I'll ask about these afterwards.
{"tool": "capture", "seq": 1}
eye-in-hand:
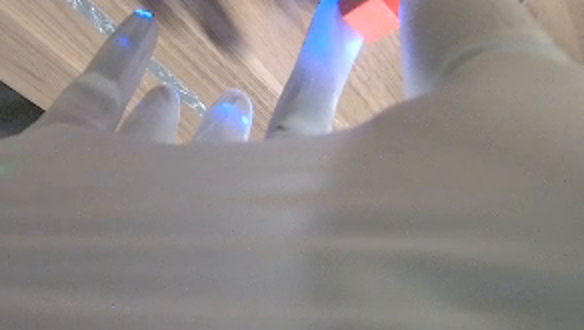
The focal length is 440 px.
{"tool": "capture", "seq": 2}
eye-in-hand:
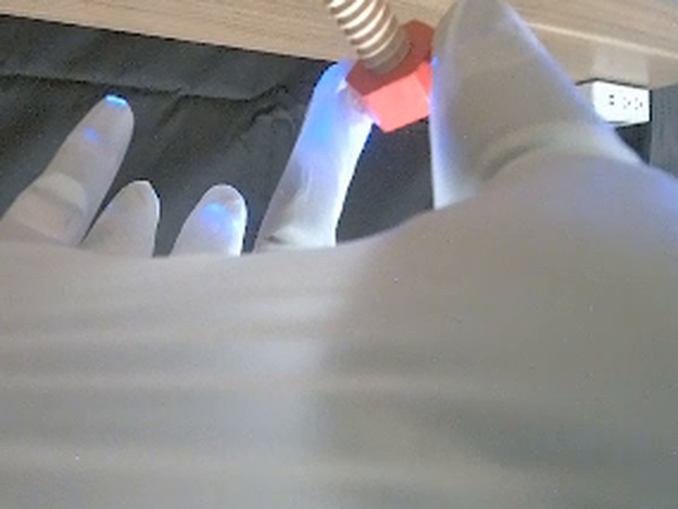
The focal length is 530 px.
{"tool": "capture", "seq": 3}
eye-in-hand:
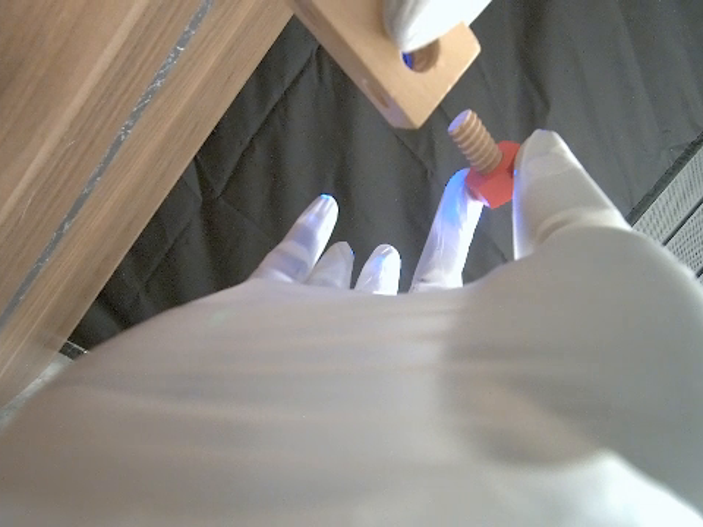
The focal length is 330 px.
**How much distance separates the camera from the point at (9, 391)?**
51.9 centimeters

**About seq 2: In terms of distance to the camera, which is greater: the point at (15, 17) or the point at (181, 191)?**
the point at (181, 191)

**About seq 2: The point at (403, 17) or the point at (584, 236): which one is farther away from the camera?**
the point at (403, 17)

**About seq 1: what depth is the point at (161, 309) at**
5.8 centimeters

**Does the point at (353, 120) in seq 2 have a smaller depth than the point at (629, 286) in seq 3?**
nope

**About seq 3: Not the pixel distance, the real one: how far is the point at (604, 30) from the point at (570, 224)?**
82.1 centimeters

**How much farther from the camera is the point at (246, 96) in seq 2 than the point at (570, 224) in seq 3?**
51.9 centimeters

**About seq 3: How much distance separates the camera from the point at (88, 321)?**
62.3 centimeters

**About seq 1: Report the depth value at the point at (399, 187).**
6.7 centimeters

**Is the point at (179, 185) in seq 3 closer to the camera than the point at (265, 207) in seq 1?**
nope

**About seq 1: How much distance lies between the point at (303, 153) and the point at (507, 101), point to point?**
3.2 centimeters

